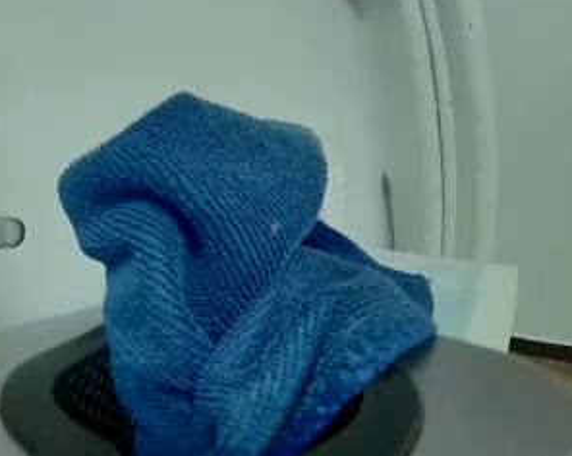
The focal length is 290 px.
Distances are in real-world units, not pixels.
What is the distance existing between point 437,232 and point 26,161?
131.6 centimetres

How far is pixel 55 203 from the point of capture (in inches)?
18.24

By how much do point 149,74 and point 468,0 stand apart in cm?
103.0

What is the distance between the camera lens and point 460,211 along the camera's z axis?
1086 mm

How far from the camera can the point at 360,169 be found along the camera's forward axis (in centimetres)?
129.3

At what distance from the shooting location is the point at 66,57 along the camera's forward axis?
1.339ft

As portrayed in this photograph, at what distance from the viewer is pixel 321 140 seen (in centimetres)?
105.7

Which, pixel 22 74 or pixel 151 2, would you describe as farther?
pixel 151 2

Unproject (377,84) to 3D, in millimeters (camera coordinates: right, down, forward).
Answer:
(453, -637, 1259)

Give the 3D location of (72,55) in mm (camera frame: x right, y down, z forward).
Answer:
(-428, -337, 415)

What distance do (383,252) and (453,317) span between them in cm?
26.9

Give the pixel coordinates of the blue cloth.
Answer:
(228, 302)

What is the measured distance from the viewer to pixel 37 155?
0.420 m

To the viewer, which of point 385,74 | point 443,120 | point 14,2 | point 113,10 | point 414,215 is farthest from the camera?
point 414,215

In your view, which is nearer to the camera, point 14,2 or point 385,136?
point 14,2

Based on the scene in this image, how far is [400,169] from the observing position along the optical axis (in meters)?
1.361

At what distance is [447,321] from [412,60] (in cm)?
90.3

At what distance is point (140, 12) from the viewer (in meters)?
0.492
